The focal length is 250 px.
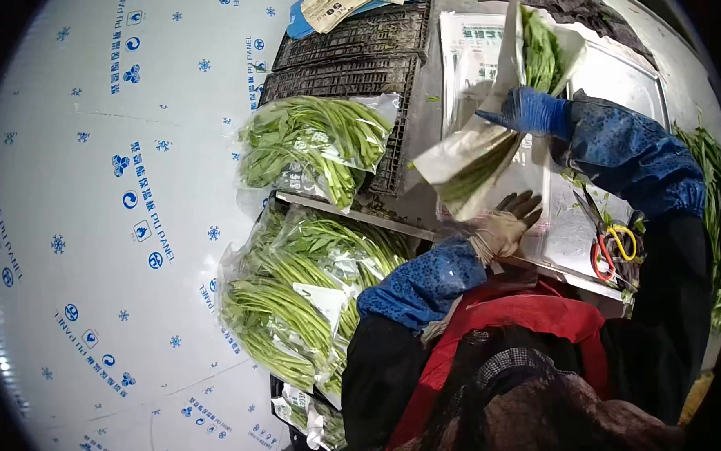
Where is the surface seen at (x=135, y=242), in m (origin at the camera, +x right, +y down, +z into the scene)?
(-0.673, 0.045, 0.524)

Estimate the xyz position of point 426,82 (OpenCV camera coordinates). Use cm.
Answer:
(18.0, -39.1, 59.3)

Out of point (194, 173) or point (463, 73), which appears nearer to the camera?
point (463, 73)

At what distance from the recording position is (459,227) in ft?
1.863

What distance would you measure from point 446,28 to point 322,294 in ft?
2.825

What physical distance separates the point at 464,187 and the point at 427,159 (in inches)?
3.85

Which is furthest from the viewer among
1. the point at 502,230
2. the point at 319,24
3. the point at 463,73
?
the point at 319,24

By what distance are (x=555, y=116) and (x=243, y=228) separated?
986 mm

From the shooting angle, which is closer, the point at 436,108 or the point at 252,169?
the point at 436,108

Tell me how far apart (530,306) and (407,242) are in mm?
484

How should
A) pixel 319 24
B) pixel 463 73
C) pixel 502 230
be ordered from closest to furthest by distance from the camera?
pixel 502 230 → pixel 463 73 → pixel 319 24

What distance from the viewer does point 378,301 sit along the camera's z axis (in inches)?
16.43

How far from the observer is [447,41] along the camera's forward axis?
20.91 inches

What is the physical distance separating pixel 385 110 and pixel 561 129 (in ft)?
1.394

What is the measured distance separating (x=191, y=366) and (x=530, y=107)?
1236mm

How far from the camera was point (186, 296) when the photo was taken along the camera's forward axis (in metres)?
0.701

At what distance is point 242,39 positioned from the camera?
67.2 centimetres

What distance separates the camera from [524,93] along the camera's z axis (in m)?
0.277

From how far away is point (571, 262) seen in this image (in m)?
0.425

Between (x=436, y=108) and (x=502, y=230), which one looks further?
(x=436, y=108)

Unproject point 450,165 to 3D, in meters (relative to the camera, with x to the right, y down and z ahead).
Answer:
(0.162, -0.108, 0.421)

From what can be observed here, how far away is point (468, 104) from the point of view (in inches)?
21.08

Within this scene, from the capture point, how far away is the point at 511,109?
1.008 feet
